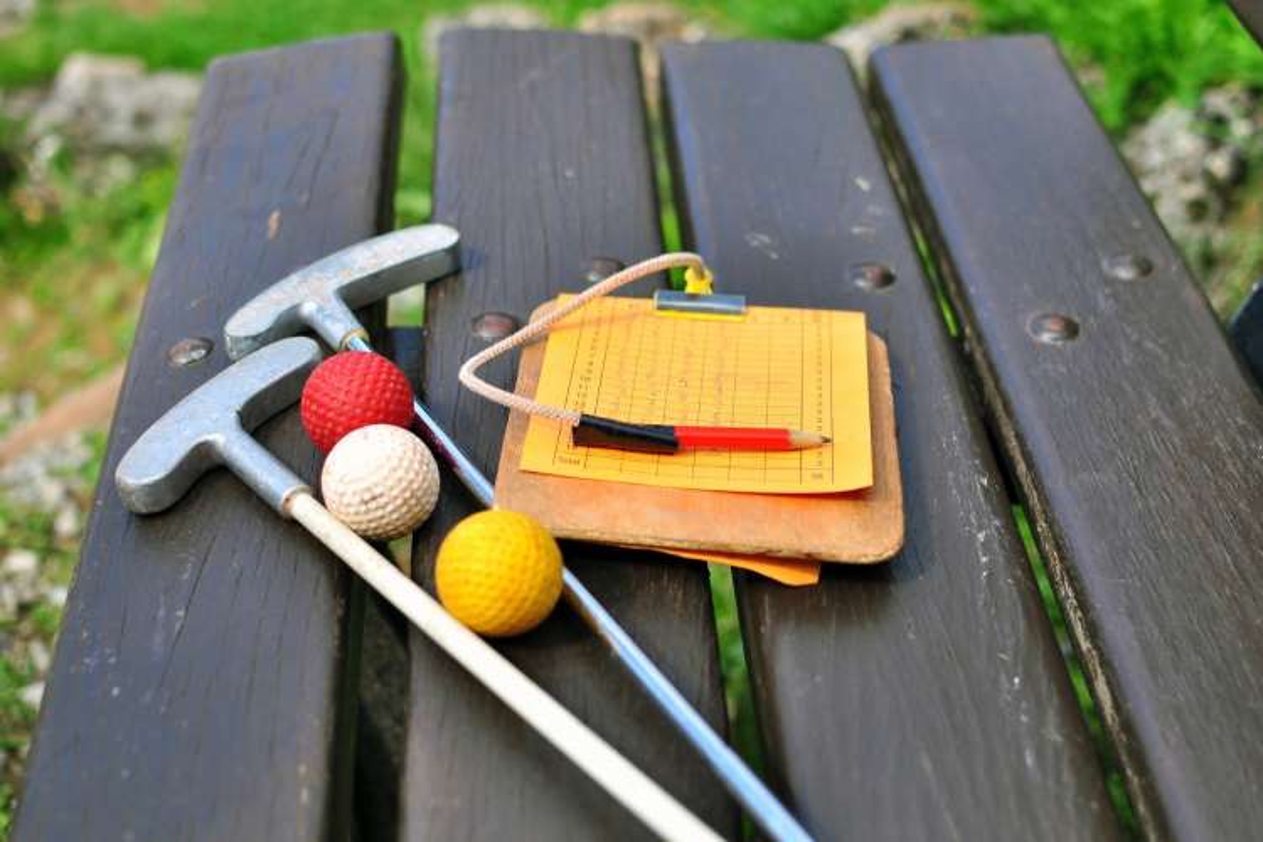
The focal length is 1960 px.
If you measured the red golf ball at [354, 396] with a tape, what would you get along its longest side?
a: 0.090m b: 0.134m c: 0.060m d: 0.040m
d
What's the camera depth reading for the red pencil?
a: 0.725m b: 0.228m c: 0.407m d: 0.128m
a
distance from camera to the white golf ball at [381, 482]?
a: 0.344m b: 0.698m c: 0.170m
b
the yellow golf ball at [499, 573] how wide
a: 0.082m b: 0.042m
b
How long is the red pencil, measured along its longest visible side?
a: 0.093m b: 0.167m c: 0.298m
a
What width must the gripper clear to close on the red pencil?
0.007m.
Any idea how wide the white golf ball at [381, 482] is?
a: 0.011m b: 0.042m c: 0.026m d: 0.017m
b
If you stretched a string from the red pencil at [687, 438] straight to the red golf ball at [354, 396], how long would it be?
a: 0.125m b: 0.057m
a
